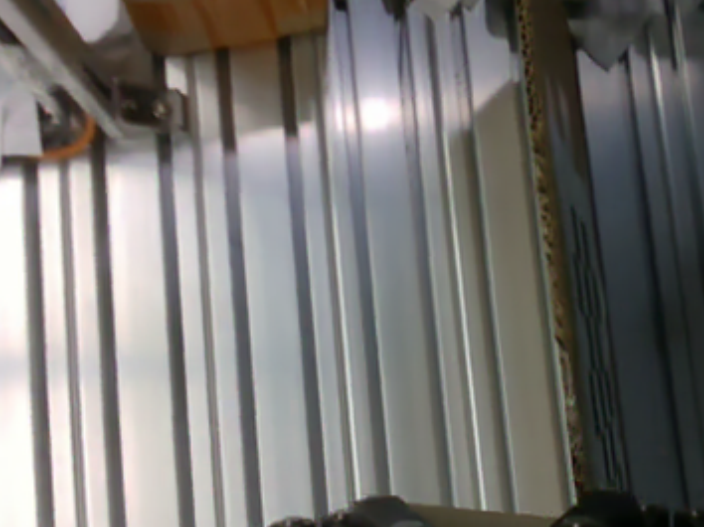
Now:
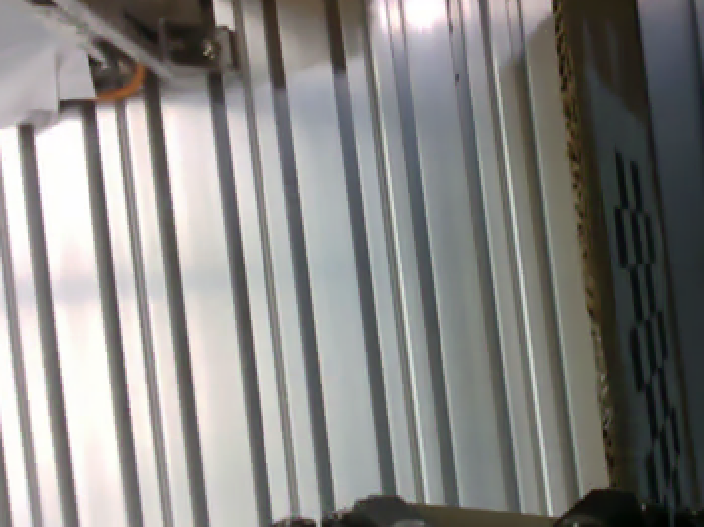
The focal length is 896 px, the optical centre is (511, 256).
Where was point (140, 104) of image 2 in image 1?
[85, 164]
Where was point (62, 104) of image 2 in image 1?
[5, 160]
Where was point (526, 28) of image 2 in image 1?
[474, 104]
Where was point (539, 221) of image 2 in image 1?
[486, 291]
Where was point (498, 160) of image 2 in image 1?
[446, 230]
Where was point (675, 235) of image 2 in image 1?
[617, 308]
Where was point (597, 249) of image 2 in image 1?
[565, 280]
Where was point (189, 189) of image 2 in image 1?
[130, 251]
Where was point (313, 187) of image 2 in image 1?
[259, 252]
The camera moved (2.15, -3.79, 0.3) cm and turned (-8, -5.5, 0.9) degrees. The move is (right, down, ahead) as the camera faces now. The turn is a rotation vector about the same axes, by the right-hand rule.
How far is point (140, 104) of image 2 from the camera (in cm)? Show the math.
Same point in image 1: (85, 164)
Lens distortion: small
With the camera's turn undone = (85, 164) rotated by (8, 5.5, -0.9) degrees = (175, 47)
Disparity in y = 47 - 104 = -57 px
Pixels from centre = 47 - 256 = -209 px
Depth = (focal length × move down - pixels from centre × move ahead) / disparity = (896 × (-3.79) - (-209) × 0.3) / (-57) = (-3395.84 - (-62.7)) / (-57) = -3333.14 / (-57) = 58.5 cm
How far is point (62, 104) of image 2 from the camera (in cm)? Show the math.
Same point in image 1: (5, 160)
Lens distortion: small
With the camera's turn undone = (5, 160) rotated by (8, 5.5, -0.9) degrees = (100, 46)
Disparity in y = 46 - 104 = -58 px
Pixels from centre = 46 - 256 = -210 px
Depth = (focal length × move down - pixels from centre × move ahead) / disparity = (896 × (-3.79) - (-210) × 0.3) / (-58) = (-3395.84 - (-63)) / (-58) = -3332.84 / (-58) = 57.5 cm
